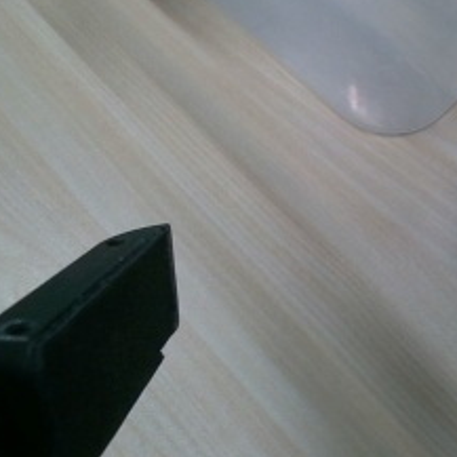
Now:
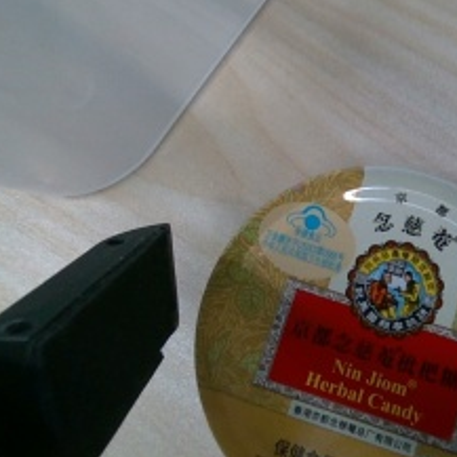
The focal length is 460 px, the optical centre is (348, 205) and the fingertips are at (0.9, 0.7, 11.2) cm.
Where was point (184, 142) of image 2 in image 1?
[456, 117]
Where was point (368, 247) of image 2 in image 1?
out of view
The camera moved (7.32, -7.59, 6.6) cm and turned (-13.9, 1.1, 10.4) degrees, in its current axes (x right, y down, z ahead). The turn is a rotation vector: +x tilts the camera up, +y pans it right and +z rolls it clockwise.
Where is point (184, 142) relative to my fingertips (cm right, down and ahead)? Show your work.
Match in image 1: (456, 117)
Lens distortion: small
Corrected for the turn = (456, 117) rotated by (13.9, -1.1, -10.4) degrees = (426, -25)
Disparity in x = 426 - 184 = 242 px
Pixels from centre = 426 - 348 = 78 px
Depth = (focal length · move right - pixels from centre · move ahead) / disparity = (460 · 7.32 - 78 · 6.6) / 242 = (3367.2 - 514.8) / 242 = 2852.4 / 242 = 11.8 cm
Right of the camera = (x - centre x) · depth / focal length = (184 - 348) · 11.8 / 460 = -4.2 cm
Down from the camera = (y - centre y) · depth / focal length = (142 - 205) · 11.8 / 460 = -1.6 cm
From the fingertips = (right, down, depth) - fingertips = (-4.2, -1.6, 11.8) - (0.9, 0.7, 11.2) = (-5.1, -2.3, 0.6) cm
Would the fingertips close on that exact spot? no
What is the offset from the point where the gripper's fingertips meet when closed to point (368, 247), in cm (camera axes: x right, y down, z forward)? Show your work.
Match in image 1: out of view, so can't triangulate
Depth ≈ 8.9 cm
Right of the camera = (x - centre x) · depth / focal length = (368 - 348) · 8.9 / 460 = 0.4 cm
Down from the camera = (y - centre y) · depth / focal length = (247 - 205) · 8.9 / 460 = 0.8 cm
From the fingertips = (right, down, depth) - fingertips = (0.4, 0.8, 8.9) - (0.9, 0.7, 11.2) = (-0.5, 0.1, -2.3) cm
Would the fingertips close on that exact spot? yes
